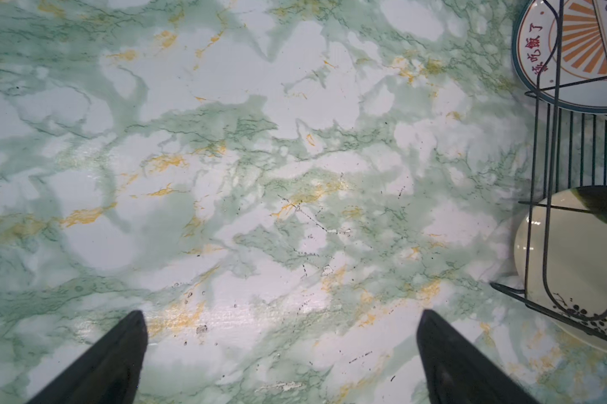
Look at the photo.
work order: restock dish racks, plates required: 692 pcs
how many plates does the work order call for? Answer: 692 pcs
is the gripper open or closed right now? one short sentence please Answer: the gripper is open, with its two fingers spread apart.
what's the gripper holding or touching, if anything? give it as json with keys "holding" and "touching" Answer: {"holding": null, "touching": null}
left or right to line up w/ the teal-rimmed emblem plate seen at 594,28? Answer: Easy: right.
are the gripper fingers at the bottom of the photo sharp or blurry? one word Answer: blurry
